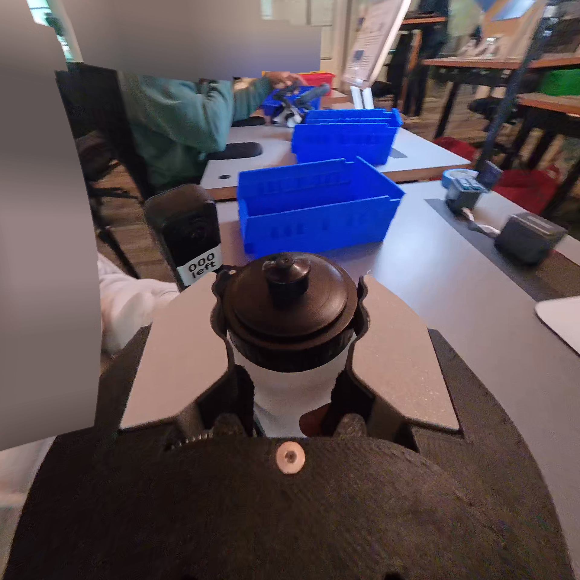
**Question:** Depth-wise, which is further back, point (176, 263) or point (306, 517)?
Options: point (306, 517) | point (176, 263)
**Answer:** point (176, 263)

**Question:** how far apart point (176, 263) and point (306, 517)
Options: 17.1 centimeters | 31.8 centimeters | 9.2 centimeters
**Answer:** 17.1 centimeters

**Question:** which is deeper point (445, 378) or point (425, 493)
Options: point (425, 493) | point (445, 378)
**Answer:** point (445, 378)

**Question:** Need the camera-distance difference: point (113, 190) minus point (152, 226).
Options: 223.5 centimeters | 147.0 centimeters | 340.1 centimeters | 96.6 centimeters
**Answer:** 223.5 centimeters

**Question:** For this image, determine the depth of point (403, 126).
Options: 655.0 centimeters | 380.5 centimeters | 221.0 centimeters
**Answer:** 380.5 centimeters

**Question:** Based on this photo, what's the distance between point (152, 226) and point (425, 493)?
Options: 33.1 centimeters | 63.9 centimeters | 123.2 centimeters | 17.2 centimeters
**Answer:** 17.2 centimeters

